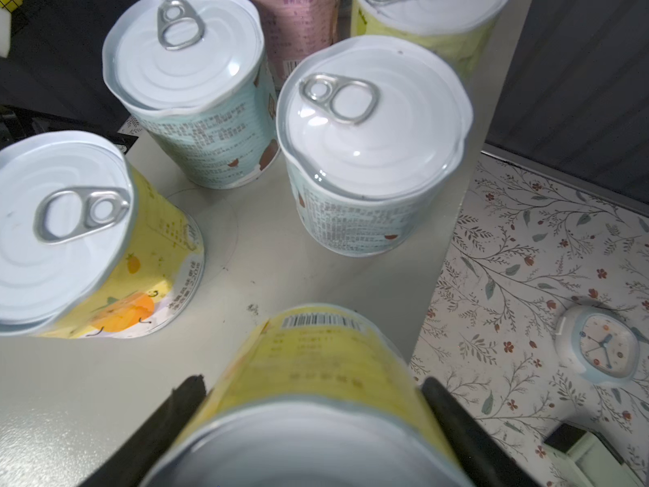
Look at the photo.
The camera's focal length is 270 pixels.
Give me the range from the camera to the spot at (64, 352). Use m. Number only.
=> 0.142
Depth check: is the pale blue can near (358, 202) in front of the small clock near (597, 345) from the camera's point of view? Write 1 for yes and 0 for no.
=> 1
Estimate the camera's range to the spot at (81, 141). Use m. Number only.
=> 0.107
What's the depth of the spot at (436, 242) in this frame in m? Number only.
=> 0.155
